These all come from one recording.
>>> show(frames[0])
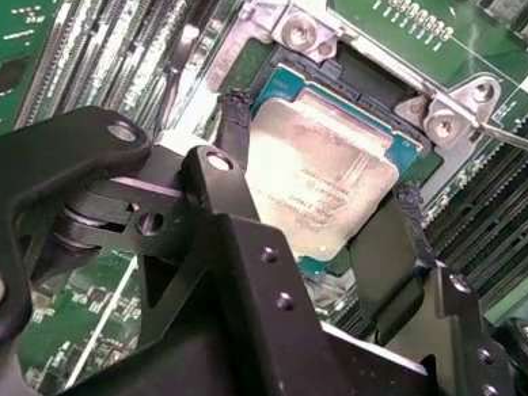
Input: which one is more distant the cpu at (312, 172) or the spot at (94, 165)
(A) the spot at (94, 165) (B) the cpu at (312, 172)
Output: (B) the cpu at (312, 172)
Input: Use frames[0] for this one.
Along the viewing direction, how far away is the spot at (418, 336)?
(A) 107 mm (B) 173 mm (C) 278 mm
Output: (A) 107 mm
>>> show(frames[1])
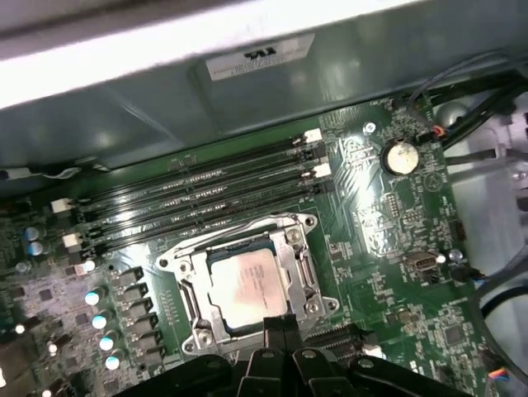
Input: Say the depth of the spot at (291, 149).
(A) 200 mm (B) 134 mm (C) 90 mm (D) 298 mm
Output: (A) 200 mm
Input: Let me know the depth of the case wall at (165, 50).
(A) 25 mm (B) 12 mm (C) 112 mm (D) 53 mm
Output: (D) 53 mm
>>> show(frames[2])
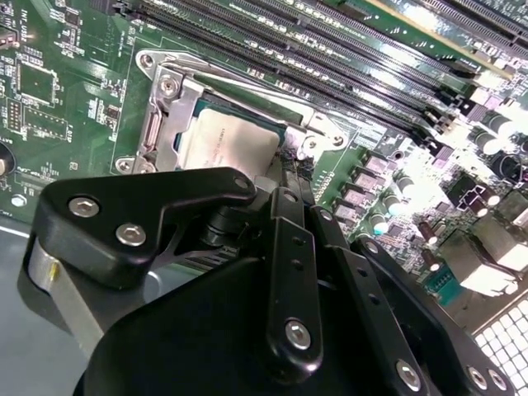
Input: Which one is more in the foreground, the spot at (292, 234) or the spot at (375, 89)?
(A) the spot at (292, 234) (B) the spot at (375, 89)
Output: (A) the spot at (292, 234)
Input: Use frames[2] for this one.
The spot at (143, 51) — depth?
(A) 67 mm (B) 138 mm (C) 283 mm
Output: (B) 138 mm
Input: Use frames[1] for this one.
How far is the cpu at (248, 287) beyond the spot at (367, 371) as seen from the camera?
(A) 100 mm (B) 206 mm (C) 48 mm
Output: (A) 100 mm
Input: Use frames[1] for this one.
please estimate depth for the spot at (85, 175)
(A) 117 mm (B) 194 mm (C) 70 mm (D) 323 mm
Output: (B) 194 mm
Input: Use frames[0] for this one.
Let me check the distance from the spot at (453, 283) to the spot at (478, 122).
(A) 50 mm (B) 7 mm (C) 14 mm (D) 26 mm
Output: (A) 50 mm
